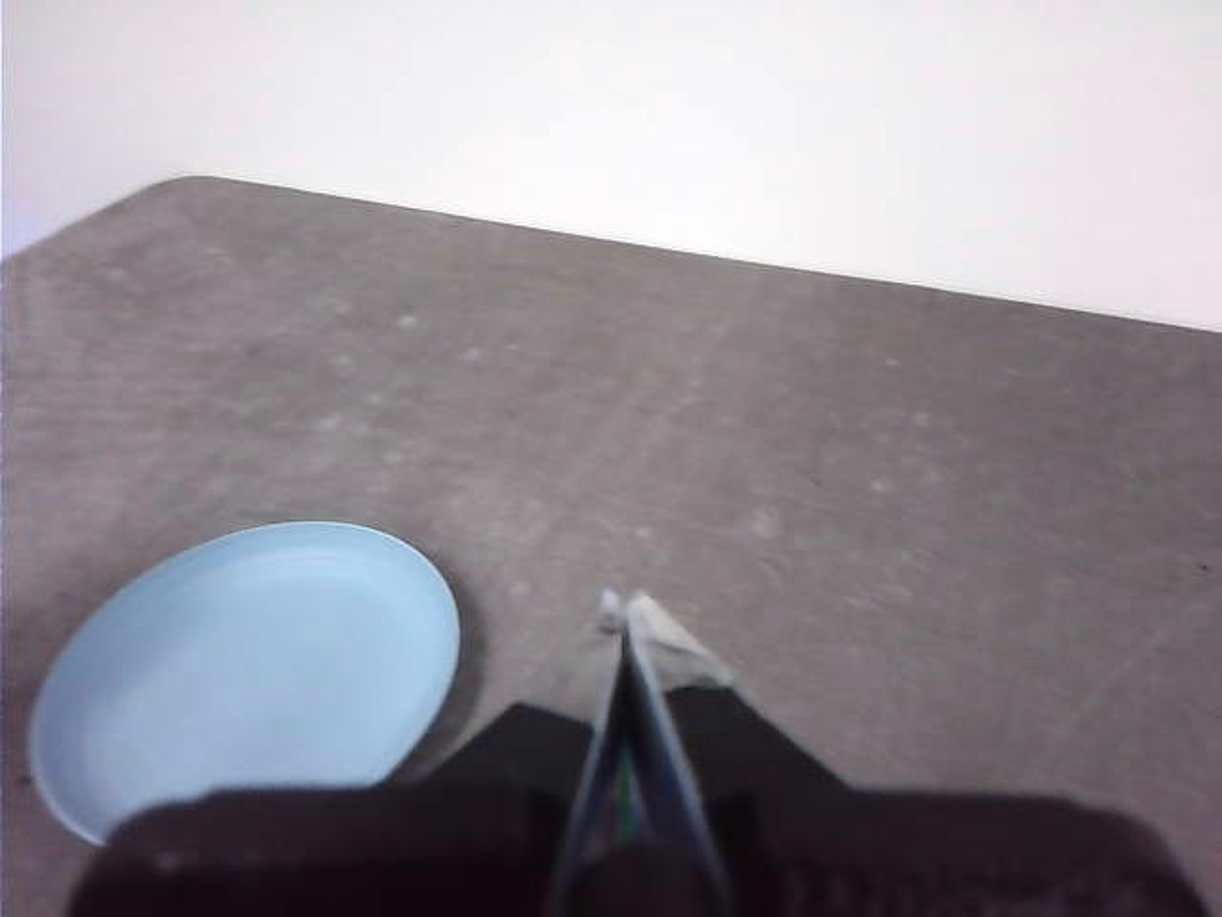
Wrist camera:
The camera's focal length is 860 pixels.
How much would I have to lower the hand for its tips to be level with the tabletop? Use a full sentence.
The tool tip's height over the tabletop is 273 mm.
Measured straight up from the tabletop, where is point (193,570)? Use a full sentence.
Measured up from the tabletop, point (193,570) is at 16 mm.
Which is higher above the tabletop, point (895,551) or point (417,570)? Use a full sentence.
Of point (895,551) and point (417,570), point (417,570) is higher.
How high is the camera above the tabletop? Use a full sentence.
The lens's height over the tabletop is 378 mm.
